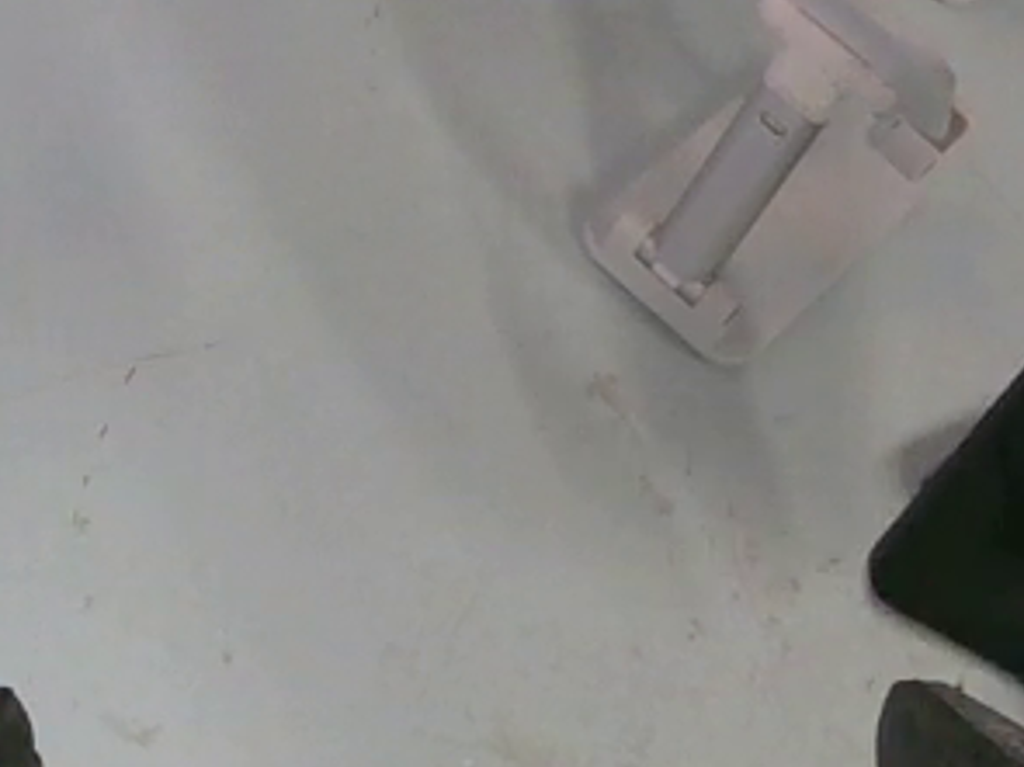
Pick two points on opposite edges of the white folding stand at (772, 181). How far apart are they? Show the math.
Real span ≈ 10.5 cm
Edge pixels: (674, 327), (878, 25)
Span in the image = √((878 − 674)² + (327 − 25)²) = 364 px
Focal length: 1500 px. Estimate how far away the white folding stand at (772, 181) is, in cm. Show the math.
Depth = focal length × real span ÷ span in the image = 1500 × 10.5 ÷ 364 = 43.3 cm
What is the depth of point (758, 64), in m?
0.51
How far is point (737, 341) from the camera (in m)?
0.45
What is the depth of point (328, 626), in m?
0.40
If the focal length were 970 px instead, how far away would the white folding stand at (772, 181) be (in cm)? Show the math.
Depth = focal length × real span ÷ span in the image = 970 × 10.5 ÷ 364 = 28.0 cm
